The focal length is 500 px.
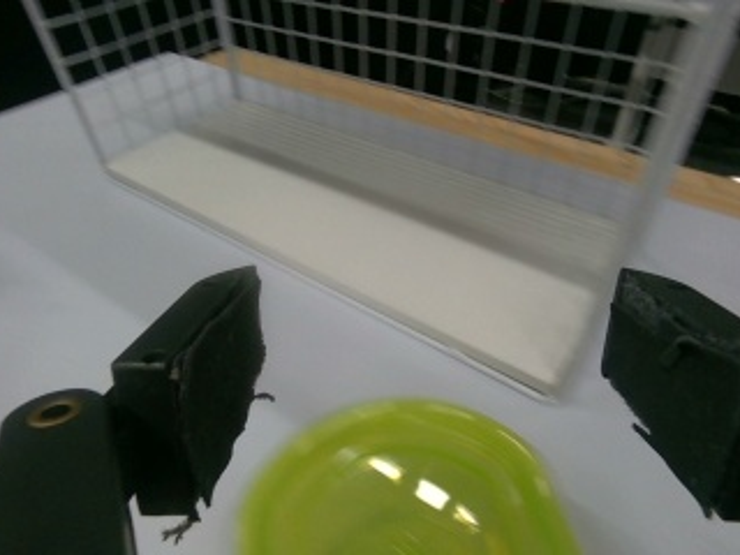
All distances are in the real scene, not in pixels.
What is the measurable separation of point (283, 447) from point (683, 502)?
184mm

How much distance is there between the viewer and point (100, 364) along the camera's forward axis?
289 millimetres

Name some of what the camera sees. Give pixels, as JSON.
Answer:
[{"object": "lid", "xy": [410, 479]}]

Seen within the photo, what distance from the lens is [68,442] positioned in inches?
2.31

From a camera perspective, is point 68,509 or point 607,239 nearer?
point 68,509

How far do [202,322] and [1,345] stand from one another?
300mm

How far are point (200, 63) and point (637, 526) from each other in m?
0.648

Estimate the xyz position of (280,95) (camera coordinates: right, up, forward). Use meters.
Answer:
(-0.093, 0.191, 0.529)

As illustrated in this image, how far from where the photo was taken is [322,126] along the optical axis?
46.3 cm

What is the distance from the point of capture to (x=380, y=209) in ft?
1.196

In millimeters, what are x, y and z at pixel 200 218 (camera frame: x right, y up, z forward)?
(-125, 43, 373)

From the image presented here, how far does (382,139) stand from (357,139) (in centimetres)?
2.6

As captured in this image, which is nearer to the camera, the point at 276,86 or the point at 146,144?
the point at 146,144

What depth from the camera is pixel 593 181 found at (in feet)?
1.318

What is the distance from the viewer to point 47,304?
326mm

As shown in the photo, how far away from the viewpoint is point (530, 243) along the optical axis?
1.082ft

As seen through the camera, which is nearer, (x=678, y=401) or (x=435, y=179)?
(x=678, y=401)

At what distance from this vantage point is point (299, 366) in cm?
28.3
